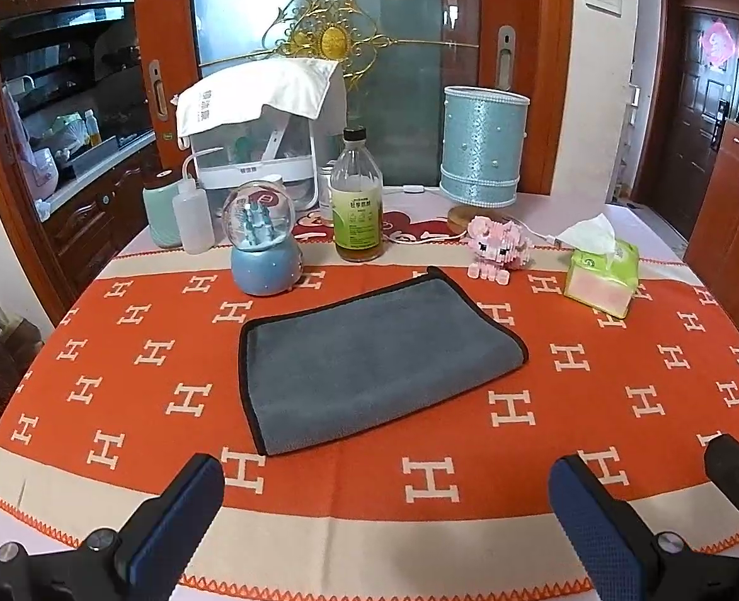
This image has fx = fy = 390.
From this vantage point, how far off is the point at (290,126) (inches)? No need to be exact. 25 in
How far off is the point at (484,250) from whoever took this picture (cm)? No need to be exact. 52 cm
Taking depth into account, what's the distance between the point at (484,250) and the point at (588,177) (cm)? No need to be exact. 50 cm
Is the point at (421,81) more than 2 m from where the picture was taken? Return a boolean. false
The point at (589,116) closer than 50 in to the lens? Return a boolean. true
